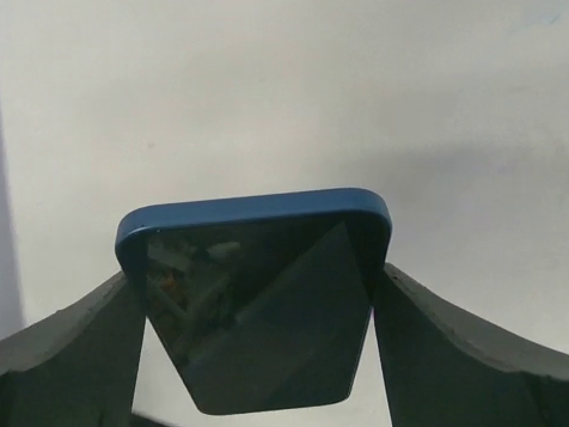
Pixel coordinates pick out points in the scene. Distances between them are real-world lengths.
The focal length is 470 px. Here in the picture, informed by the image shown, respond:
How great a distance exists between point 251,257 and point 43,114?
0.50 meters

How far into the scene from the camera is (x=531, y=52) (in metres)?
0.25

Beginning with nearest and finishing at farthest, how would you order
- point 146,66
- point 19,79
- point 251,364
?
1. point 251,364
2. point 146,66
3. point 19,79

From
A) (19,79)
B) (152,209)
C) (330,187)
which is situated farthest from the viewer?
(19,79)

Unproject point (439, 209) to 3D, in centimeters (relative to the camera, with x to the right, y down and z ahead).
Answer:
(9.2, -0.2, 28.3)

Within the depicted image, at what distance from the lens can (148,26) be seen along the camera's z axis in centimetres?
40.9

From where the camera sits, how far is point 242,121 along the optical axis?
14.22 inches

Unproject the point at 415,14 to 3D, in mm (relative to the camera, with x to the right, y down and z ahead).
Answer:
(77, -118, 280)

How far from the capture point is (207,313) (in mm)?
142

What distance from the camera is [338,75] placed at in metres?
0.31

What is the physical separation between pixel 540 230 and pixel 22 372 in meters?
0.26

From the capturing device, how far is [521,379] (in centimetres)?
6.3

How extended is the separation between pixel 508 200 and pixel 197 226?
0.684ft

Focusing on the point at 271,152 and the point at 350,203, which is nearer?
the point at 350,203

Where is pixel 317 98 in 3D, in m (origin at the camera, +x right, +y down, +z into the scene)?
(0.022, -0.079, 0.322)

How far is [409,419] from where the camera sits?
11.2 centimetres

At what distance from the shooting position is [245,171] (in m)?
0.36

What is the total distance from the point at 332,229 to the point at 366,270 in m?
0.02

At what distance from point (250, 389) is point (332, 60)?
21.8 cm

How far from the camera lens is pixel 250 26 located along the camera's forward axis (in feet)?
1.14

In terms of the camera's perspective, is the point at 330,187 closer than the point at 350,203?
No

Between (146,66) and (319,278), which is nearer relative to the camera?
(319,278)

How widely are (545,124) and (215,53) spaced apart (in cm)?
24.0
